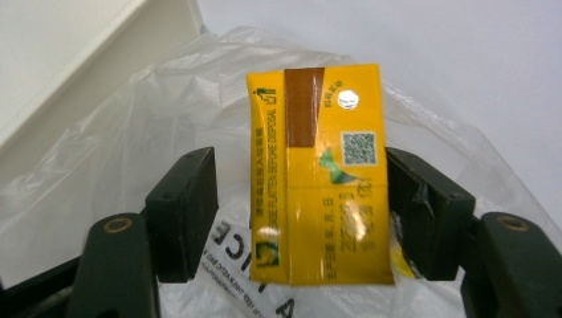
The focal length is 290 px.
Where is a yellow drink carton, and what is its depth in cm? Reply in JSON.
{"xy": [318, 133], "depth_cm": 8.1}
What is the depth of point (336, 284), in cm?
7.7
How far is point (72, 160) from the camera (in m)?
0.128
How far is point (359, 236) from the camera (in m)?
0.078
